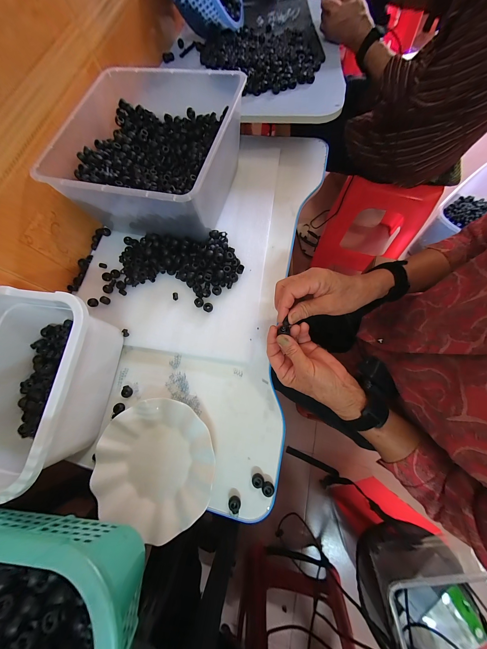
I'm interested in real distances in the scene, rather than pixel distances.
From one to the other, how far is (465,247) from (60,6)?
0.747 metres

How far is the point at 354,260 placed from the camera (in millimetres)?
933

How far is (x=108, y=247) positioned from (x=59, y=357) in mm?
245

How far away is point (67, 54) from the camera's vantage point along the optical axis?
1.211 ft

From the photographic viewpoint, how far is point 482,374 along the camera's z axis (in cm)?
21.0

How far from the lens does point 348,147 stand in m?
0.672

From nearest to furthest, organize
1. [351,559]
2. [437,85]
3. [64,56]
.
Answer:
1. [64,56]
2. [437,85]
3. [351,559]

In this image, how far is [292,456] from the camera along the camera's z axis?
2.887 feet

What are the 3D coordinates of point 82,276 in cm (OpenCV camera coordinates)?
(-34.8, -10.4, 45.1)

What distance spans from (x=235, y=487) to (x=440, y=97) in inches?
33.57

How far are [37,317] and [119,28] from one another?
0.730m

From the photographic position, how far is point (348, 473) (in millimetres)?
831

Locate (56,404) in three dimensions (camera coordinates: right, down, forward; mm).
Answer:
(-232, 100, 259)

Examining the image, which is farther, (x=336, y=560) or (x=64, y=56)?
(x=336, y=560)

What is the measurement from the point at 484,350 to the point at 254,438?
0.984 feet

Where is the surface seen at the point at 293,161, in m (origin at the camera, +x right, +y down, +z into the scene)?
(0.120, -0.394, 0.505)

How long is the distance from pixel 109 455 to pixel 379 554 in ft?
2.171

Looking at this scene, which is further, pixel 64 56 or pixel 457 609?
pixel 457 609

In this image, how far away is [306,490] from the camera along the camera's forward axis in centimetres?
83.4

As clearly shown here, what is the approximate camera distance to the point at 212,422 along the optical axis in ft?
1.124

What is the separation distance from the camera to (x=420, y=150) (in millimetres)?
546

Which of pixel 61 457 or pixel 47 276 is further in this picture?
pixel 47 276

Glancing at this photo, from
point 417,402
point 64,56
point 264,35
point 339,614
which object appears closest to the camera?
point 417,402
